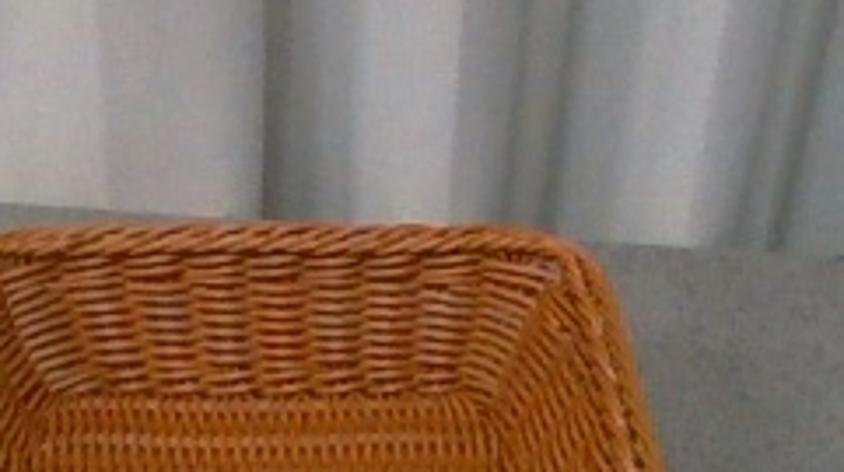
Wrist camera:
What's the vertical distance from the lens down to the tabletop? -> 13.6 in.
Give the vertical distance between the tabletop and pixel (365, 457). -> 0.6 in.
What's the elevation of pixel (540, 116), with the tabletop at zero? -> 1.9 in.
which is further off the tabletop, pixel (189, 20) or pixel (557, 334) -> Pixel (189, 20).
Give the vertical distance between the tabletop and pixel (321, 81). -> 2.7 in.
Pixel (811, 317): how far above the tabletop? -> 0.0 in.
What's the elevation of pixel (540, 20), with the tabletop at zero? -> 3.9 in.
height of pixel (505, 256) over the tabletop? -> 2.7 in.
